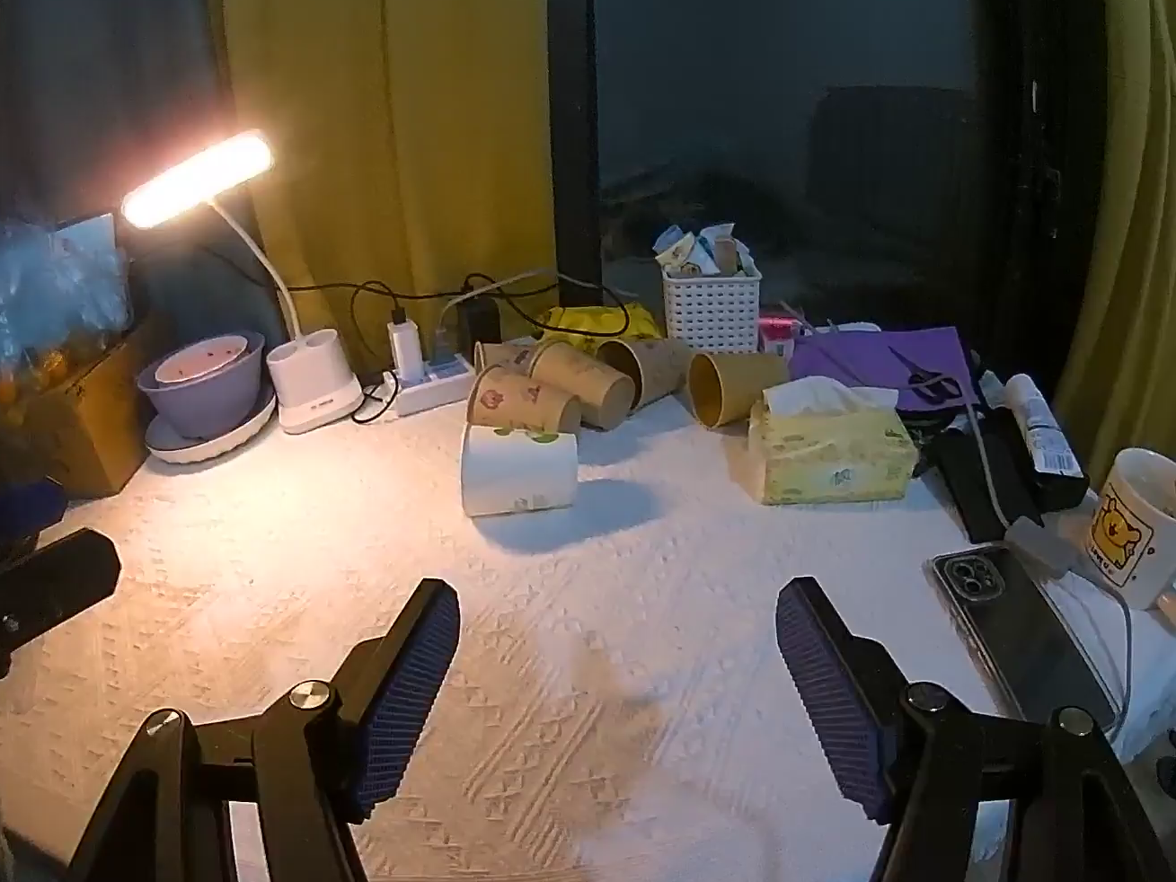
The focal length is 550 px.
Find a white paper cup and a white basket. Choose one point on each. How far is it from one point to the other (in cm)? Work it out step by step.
White paper cup: pixel (512, 471), depth ~ 37.6 cm
White basket: pixel (711, 313), depth ~ 55.3 cm
Offset in the image plane ~ 22.7 cm
Depth offset = 55.3 - 37.6 = 17.7 cm
Total distance = sqrt(offset in the image plane**2 + depth offset**2) = sqrt(22.7**2 + 17.7**2) = 28.8 cm
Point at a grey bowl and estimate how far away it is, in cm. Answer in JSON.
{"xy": [207, 407], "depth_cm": 45.7}
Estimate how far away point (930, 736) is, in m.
0.063
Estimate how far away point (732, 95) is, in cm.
61.3
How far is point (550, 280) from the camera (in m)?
0.616
